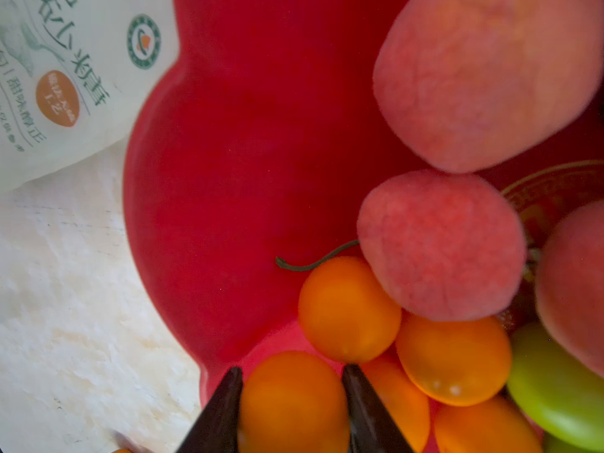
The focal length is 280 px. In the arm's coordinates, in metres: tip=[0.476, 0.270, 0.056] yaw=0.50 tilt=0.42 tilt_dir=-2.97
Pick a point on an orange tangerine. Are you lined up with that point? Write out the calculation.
Orange tangerine: pixel (293, 414)
Where the gripper would land: (290, 381)
Offset right in the picture ≈ 0.009 m
Offset up in the picture ≈ 0.012 m (as if seen from straight overhead; perspective puts the point's pixel below the landing spot)
Picture right, in the arm's axes = (cos(yaw), sin(yaw)) = (cos(0.50), sin(0.50)) = (0.878, 0.479)
Picture up, in the arm's axes = (-sin(yaw), cos(yaw)) = (-0.479, 0.878)
Move = offset right · picture right + offset up · picture up = 0.009 · (0.878, 0.479) + 0.012 · (-0.479, 0.878) = (0.002, 0.015) m
New position = tip + move = (0.476, 0.270) + (0.002, 0.015) = (0.478, 0.285) m
Distance to move = √(0.002² + 0.015²) = 0.015 m
Lined up (within 0.02 m)? 0.015 < 0.02, so yes
